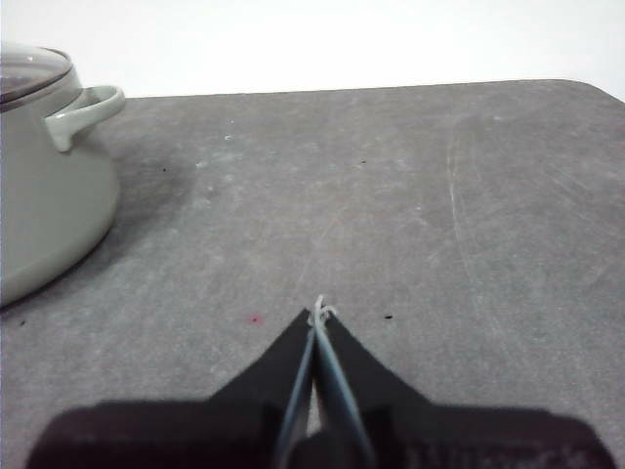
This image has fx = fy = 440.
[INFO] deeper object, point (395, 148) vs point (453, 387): Point (395, 148).
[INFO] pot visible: Yes.
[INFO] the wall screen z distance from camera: Not in the image.
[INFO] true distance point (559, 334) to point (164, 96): 66.8 cm.
